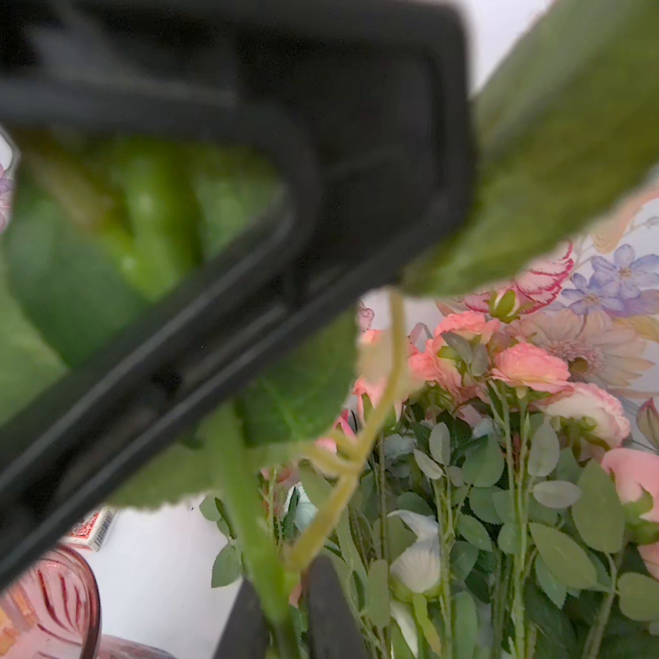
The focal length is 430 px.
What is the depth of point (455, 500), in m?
0.367
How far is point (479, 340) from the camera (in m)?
0.391
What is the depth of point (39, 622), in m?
0.222
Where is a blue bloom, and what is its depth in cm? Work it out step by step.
Position in the image: (627, 273)
Opposite edges: (627, 244), (627, 298)
Span in pixels = 298 - 244 = 54 px
True span ≈ 4.5 cm
Depth = focal length × true span / span in pixels = 430 × 4.5 / 54 = 35.8 cm
